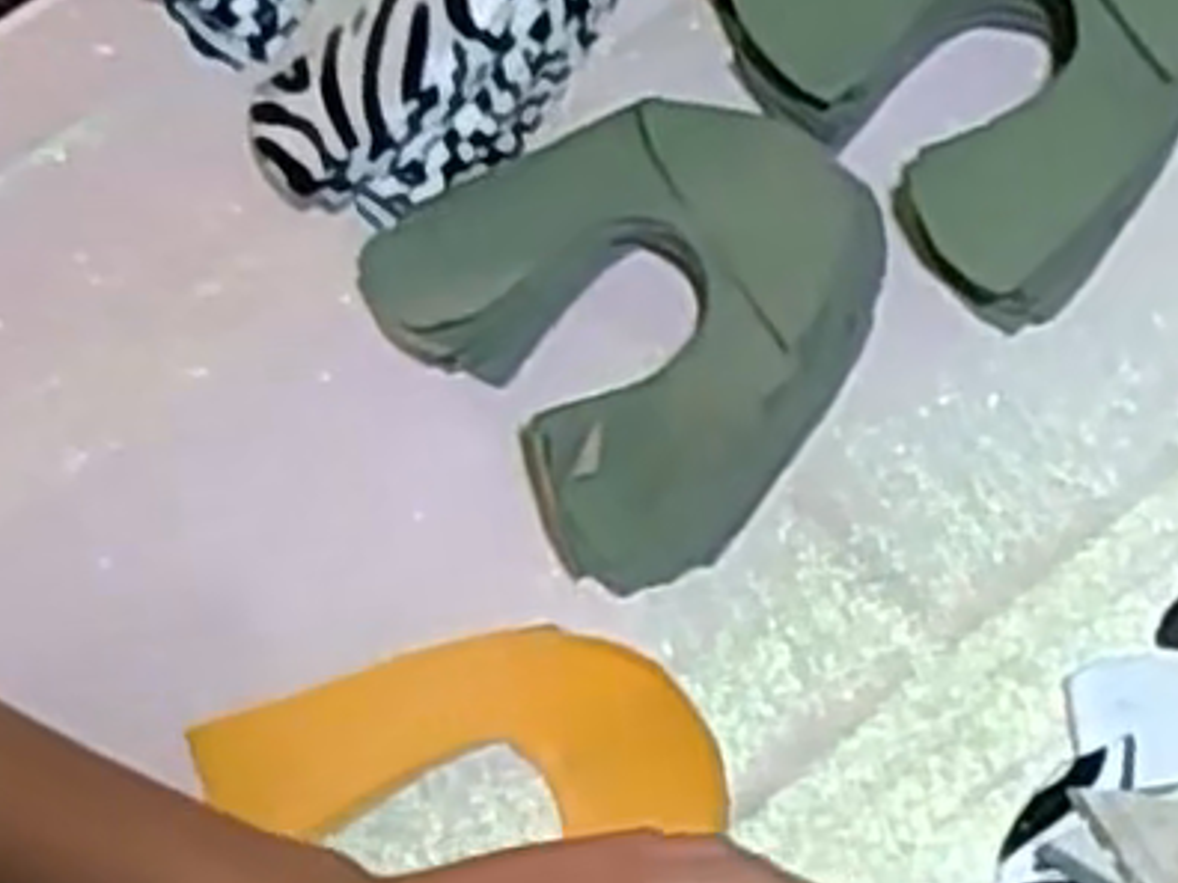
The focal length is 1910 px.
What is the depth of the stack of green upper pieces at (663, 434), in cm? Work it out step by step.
Opposite edges: (523, 458), (870, 188)
Actual size ≈ 16.5 cm
Apparent size = √((870 - 523)² + (458 - 188)²) = 440 px
Distance = focal length · actual size / apparent size = 1910 · 16.5 / 440 = 71.6 cm
